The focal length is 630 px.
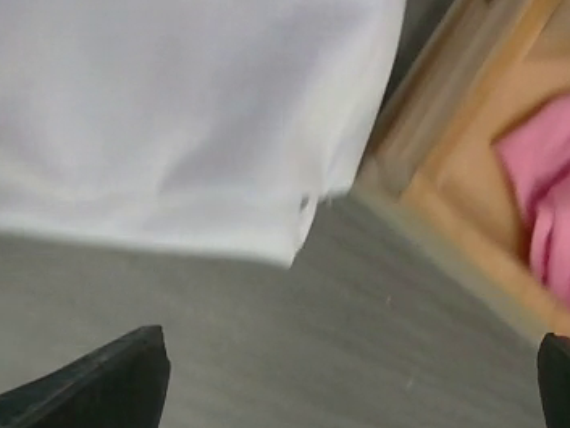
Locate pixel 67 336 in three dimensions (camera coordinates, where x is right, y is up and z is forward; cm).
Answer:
(-8.7, -4.9, 26.0)

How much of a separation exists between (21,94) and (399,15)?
0.15 m

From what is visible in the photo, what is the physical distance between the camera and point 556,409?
126 millimetres

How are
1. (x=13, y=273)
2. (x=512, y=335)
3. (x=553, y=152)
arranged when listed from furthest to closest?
(x=512, y=335) → (x=553, y=152) → (x=13, y=273)

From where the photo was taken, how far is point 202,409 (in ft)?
0.96

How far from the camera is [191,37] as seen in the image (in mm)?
239

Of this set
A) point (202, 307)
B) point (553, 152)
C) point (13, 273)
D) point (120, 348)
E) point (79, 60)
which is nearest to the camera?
point (120, 348)

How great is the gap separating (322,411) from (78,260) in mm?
145

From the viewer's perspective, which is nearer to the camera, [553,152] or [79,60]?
[79,60]

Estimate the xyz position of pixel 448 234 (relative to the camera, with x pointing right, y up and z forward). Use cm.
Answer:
(7.1, -0.9, 27.0)

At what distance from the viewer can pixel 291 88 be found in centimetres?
25.6

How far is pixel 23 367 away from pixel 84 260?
0.158 ft

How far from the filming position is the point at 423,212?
0.858ft

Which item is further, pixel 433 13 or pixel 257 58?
pixel 433 13

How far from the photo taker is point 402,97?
0.29 metres

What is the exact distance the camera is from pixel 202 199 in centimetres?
26.1

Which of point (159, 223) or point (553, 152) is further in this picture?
point (553, 152)

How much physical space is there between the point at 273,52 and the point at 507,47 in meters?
0.10

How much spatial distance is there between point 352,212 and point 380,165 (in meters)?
0.04

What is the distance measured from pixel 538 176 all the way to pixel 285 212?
0.482ft

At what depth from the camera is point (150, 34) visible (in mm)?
233

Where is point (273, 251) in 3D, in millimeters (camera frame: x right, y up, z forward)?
(-5, -17, 280)

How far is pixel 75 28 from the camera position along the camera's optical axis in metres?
0.22
